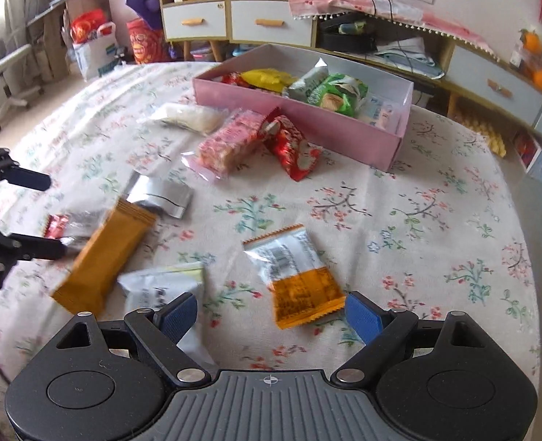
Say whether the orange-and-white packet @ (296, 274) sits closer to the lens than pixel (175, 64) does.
yes
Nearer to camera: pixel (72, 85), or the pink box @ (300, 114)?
the pink box @ (300, 114)
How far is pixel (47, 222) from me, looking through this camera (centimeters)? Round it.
about 20 cm
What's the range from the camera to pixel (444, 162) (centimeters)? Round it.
about 28 cm
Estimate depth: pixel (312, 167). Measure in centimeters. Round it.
about 26 cm
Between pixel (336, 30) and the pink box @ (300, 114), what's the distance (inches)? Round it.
about 35 in
